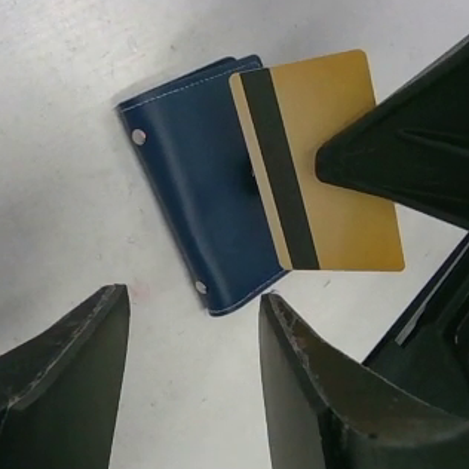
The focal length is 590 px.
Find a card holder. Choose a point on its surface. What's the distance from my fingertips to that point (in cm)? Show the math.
Where the fingertips would meet: pixel (191, 304), depth ≈ 14.9 cm
Card holder: pixel (181, 125), depth ≈ 25.3 cm
Forward = object depth - fingertip depth = 25.3 - 14.9 = 10.4 cm
Right of the fingertips ≈ -0.7 cm
Down from the fingertips ≈ -6.5 cm
Straight-line distance = √(forward² + right² + down²) = √(10.4² + (-0.7)² + (-6.5)²) = 12.3 cm
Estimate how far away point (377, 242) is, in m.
0.218
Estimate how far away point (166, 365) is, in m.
0.265
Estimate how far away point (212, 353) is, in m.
0.280
